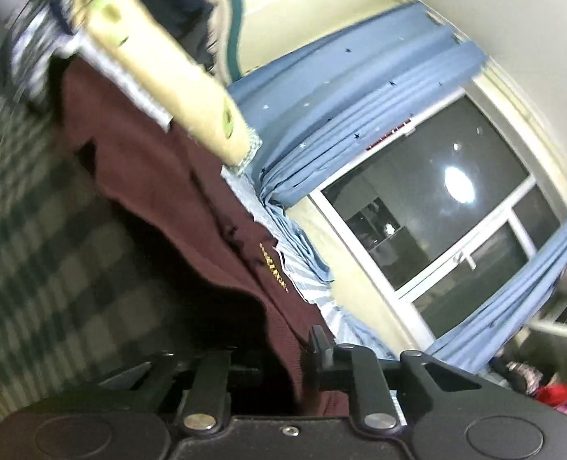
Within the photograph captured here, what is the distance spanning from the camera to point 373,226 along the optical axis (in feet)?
6.047

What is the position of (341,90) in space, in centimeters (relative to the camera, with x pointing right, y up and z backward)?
(34.8, 86.8, -173.8)

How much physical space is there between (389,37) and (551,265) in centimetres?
184.1

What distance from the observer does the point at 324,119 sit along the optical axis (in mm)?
1736

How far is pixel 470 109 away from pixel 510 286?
4.335 feet

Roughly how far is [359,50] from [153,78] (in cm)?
168.4

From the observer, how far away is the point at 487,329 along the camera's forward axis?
129.0 cm

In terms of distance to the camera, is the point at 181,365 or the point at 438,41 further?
the point at 438,41

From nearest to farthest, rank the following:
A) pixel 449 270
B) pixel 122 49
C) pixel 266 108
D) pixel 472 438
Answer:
pixel 472 438, pixel 122 49, pixel 449 270, pixel 266 108

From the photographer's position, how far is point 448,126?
1.861 metres

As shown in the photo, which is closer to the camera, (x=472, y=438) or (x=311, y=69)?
(x=472, y=438)

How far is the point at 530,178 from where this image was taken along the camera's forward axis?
1672mm

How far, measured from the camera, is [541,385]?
880mm

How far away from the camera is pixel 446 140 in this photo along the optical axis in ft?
6.075

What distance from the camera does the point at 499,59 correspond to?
1.590 m

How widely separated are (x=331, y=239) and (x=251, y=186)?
1.786 feet

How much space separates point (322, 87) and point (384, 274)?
4.046 ft

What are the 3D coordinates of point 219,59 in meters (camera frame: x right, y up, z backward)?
(-0.391, 1.044, -1.636)

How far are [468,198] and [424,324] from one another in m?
0.875

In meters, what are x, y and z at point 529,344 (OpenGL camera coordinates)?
(1.526, -0.669, -1.350)

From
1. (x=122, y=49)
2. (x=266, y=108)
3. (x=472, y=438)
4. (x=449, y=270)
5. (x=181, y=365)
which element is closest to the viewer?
(x=472, y=438)

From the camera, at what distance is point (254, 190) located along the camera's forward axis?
172.7 cm
